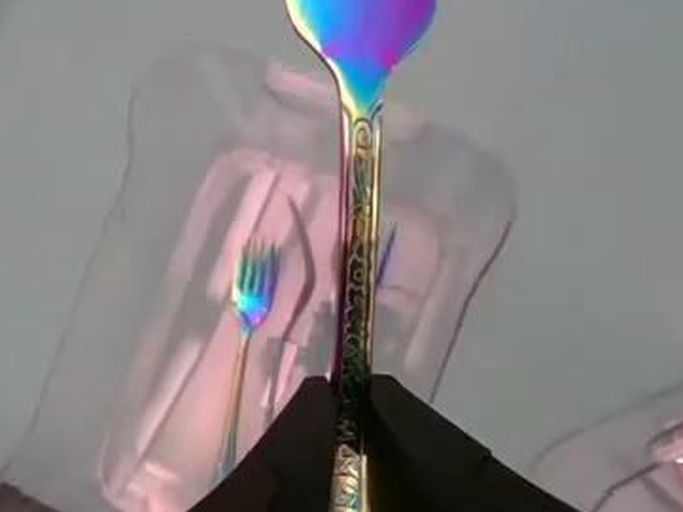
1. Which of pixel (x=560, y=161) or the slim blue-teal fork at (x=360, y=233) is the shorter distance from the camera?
the slim blue-teal fork at (x=360, y=233)
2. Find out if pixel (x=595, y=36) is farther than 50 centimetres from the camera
no
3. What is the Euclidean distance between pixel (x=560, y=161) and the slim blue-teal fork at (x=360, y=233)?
around 30.0 centimetres
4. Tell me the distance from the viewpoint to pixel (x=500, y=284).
around 36.1 centimetres
